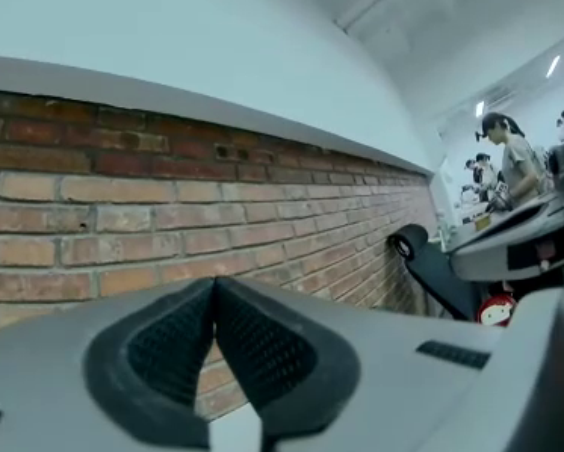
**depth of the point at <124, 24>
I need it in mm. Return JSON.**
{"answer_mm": 262}

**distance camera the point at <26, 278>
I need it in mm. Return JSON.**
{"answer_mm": 228}

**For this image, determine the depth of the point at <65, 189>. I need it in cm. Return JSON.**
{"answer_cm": 28.4}

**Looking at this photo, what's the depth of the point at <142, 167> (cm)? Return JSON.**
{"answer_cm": 40.1}

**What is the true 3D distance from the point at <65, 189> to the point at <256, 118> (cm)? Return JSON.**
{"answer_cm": 46.9}

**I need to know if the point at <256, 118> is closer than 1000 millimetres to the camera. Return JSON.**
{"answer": true}

